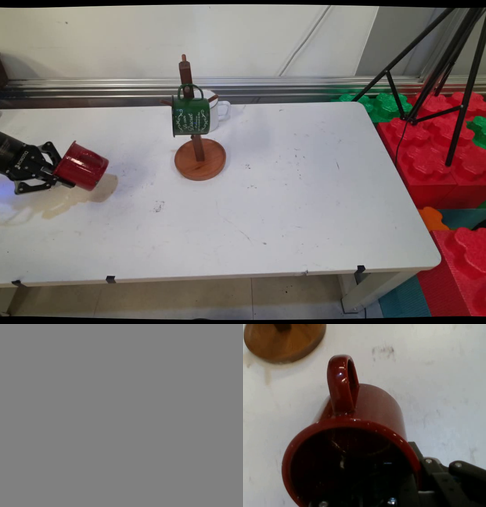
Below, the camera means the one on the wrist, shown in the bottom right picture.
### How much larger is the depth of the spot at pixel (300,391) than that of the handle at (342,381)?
The depth gap between the handle at (342,381) and the farther spot at pixel (300,391) is 23.5 cm.

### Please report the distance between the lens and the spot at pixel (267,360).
The spot at pixel (267,360) appears at a camera distance of 39.2 cm.

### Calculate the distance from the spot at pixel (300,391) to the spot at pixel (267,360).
The straight-line distance between the spot at pixel (300,391) and the spot at pixel (267,360) is 9.0 cm.

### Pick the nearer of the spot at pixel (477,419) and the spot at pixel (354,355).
Of the spot at pixel (477,419) and the spot at pixel (354,355), the shallower in depth is the spot at pixel (477,419).

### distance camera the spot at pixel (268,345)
Looking through the camera, the spot at pixel (268,345) is about 39.3 cm away.

